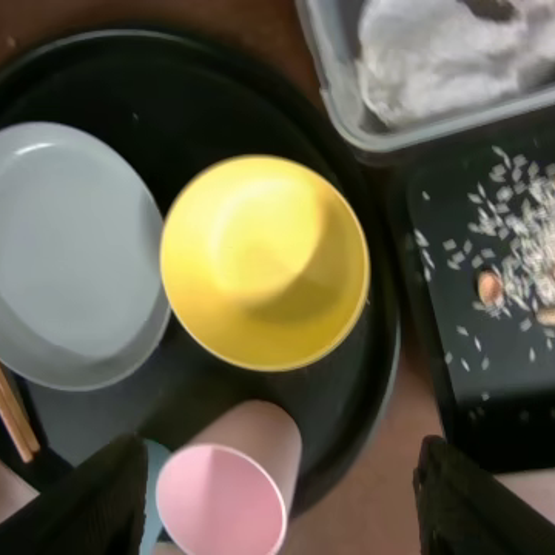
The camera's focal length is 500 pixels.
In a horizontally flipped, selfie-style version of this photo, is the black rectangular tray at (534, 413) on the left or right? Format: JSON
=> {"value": "left"}
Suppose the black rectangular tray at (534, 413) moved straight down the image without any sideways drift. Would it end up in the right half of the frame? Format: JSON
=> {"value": "yes"}
